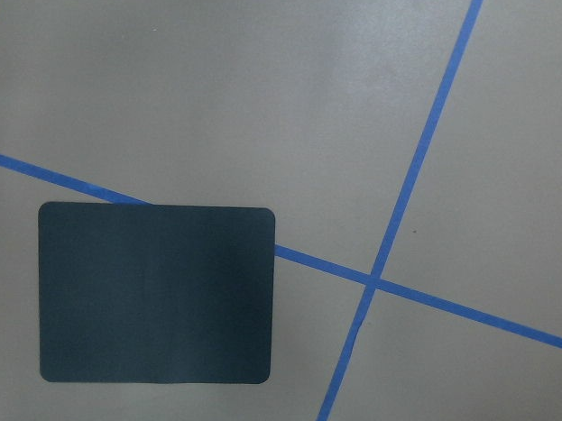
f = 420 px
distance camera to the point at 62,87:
36.1 centimetres.
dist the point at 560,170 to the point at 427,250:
14.7 centimetres.
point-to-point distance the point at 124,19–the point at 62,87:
8.0 centimetres.
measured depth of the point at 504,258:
39.5 centimetres.
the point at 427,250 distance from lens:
39.1 centimetres.
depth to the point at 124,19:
35.9 centimetres.
